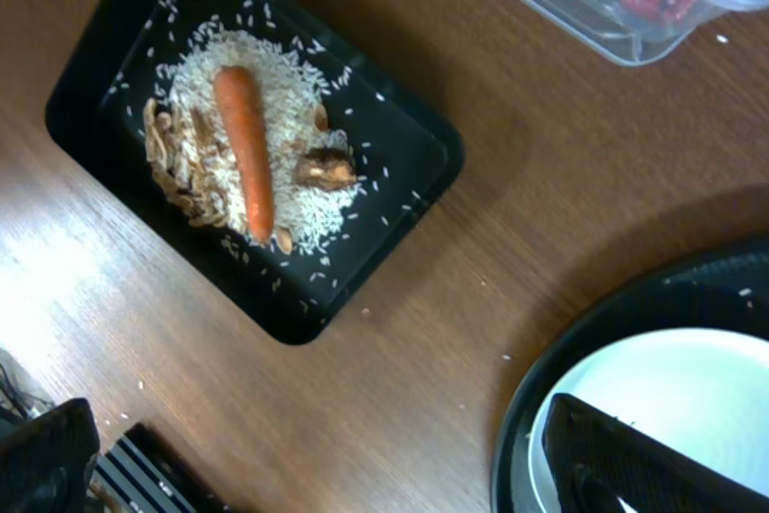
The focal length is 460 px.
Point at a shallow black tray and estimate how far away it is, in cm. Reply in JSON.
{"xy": [106, 84], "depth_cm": 37.2}
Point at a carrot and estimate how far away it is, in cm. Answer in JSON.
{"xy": [239, 104], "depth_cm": 32.0}
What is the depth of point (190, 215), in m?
0.37
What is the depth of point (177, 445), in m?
0.42
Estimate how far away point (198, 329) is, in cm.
39.4
